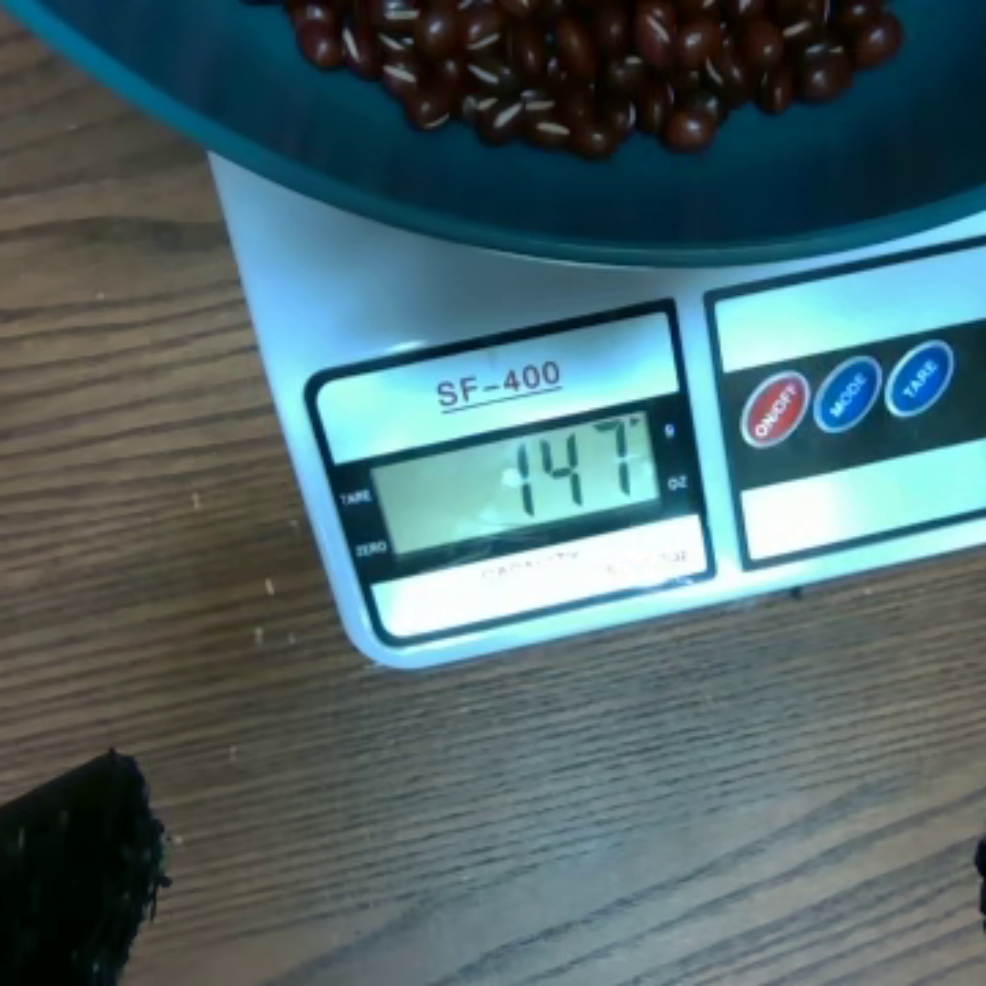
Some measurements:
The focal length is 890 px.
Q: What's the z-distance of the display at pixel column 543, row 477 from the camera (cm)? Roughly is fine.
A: 17 cm
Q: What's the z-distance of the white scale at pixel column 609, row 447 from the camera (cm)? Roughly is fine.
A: 17 cm
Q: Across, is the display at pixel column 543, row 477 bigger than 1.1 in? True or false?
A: false
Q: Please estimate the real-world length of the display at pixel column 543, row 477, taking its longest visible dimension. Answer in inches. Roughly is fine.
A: 2 in
